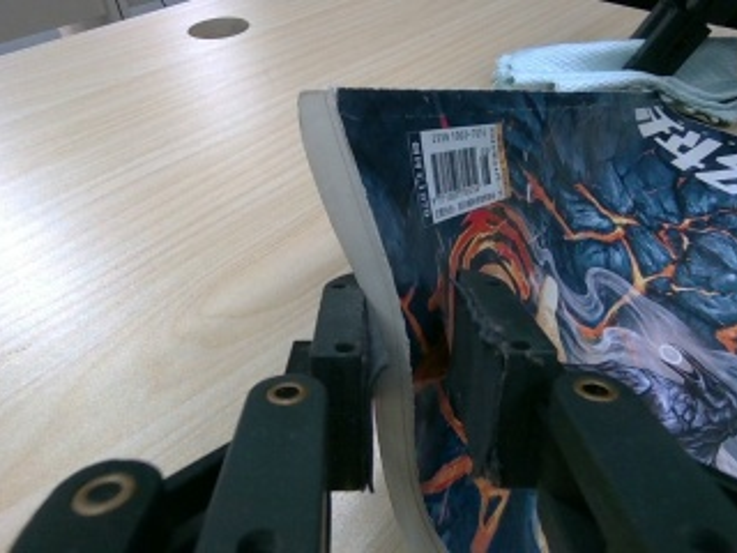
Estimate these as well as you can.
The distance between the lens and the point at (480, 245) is 12.9 cm.
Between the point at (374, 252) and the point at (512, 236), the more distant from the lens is the point at (512, 236).
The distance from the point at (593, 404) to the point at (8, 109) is 37.8 cm.
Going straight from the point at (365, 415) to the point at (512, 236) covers 9.5 cm.
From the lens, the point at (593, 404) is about 6.6 cm away.
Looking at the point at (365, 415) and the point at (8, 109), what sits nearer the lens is the point at (365, 415).
